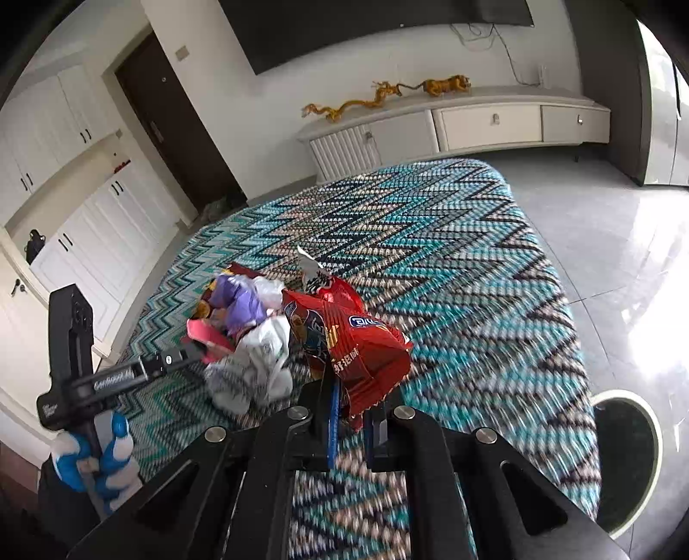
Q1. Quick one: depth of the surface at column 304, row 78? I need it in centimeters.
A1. That's 103.1cm.

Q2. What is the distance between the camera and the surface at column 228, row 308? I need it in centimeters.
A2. Around 20.1cm.

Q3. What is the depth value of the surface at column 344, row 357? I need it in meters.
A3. The camera is 0.092m from the surface at column 344, row 357.

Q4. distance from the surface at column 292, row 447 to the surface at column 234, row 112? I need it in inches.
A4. About 66.2in, straight-line.

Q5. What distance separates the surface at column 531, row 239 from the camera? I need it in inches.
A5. Maybe 8.1in.

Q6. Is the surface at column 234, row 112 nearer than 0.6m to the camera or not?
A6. nope

